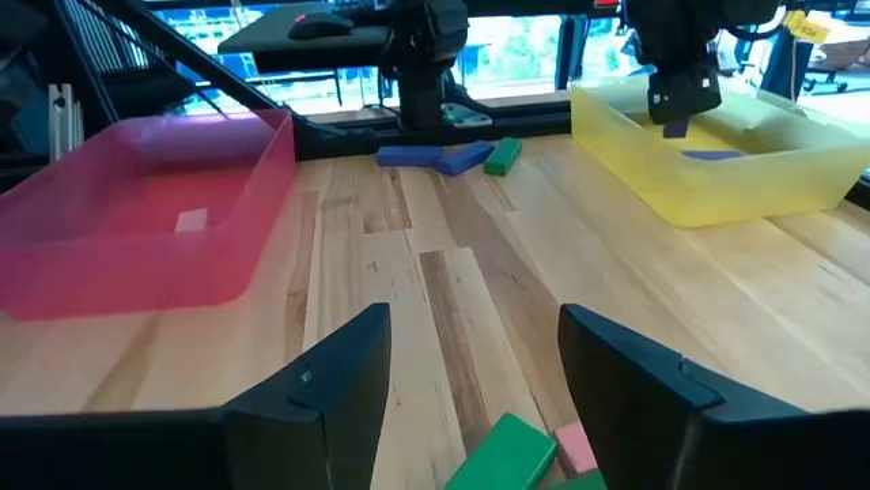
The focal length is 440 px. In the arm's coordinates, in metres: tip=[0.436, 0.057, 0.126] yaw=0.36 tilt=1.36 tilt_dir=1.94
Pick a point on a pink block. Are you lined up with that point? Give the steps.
Pink block: pixel (578, 463)
Where the gripper would land if it went straight down: below the image
Error right in the image ≈ 0.046 m
Error up in the image ≈ 0.035 m
Image right, in the arm's axes = (cos(yaw), sin(yaw)) = (cos(0.36), sin(0.36)) = (0.936, 0.352)
Image up, in the arm's axes = (-sin(yaw), cos(yaw)) = (-0.352, 0.936)
Move = error right × image right + error up × image up = 0.046 × (0.936, 0.352) + 0.035 × (-0.352, 0.936) = (0.031, 0.049) m
Goal = tip + move = (0.436, 0.057) + (0.031, 0.049) = (0.467, 0.106) m
Distance to move = √(0.031² + 0.049²) = 0.058 m
Lined up (within 0.02 m)? 0.058 ≥ 0.02, so no
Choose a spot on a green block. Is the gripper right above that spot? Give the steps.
Green block: pixel (509, 462)
Where the gripper would land if it went straight down: below the image
Error right in the image ≈ 0.015 m
Error up in the image ≈ 0.036 m
Image right, in the arm's axes = (cos(yaw), sin(yaw)) = (cos(0.36), sin(0.36)) = (0.936, 0.352)
Image up, in the arm's axes = (-sin(yaw), cos(yaw)) = (-0.352, 0.936)
Move = error right × image right + error up × image up = 0.015 × (0.936, 0.352) + 0.036 × (-0.352, 0.936) = (0.001, 0.039) m
Goal = tip + move = (0.436, 0.057) + (0.001, 0.039) = (0.437, 0.096) m
Distance to move = √(0.001² + 0.039²) = 0.039 m
Lined up (within 0.02 m)? 0.039 ≥ 0.02, so no
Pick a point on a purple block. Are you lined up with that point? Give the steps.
Purple block: pixel (466, 157)
Where the gripper would land if it went straight down: below the image
Error right in the image ≈ 0.009 m
Error up in the image ≈ 0.389 m
Image right, in the arm's axes = (cos(yaw), sin(yaw)) = (cos(0.36), sin(0.36)) = (0.936, 0.352)
Image up, in the arm's axes = (-sin(yaw), cos(yaw)) = (-0.352, 0.936)
Move = error right × image right + error up × image up = 0.009 × (0.936, 0.352) + 0.389 × (-0.352, 0.936) = (-0.129, 0.367) m
Goal = tip + move = (0.436, 0.057) + (-0.129, 0.367) = (0.307, 0.424) m
Distance to move = √((-0.129)² + 0.367²) = 0.389 m
Lined up (within 0.02 m)? 0.389 ≥ 0.02, so no
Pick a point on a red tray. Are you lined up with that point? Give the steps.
Red tray: pixel (137, 223)
Where the gripper would land if it went straight down: below the image
Error right in the image ≈ -0.309 m
Error up in the image ≈ 0.280 m
Image right, in the arm's axes = (cos(yaw), sin(yaw)) = (cos(0.36), sin(0.36)) = (0.936, 0.352)
Image up, in the arm's axes = (-sin(yaw), cos(yaw)) = (-0.352, 0.936)
Move = error right × image right + error up × image up = -0.309 × (0.936, 0.352) + 0.280 × (-0.352, 0.936) = (-0.388, 0.153) m
Goal = tip + move = (0.436, 0.057) + (-0.388, 0.153) = (0.048, 0.210) m
Distance to move = √((-0.388)² + 0.153²) = 0.417 m
Lined up (within 0.02 m)? 0.417 ≥ 0.02, so no
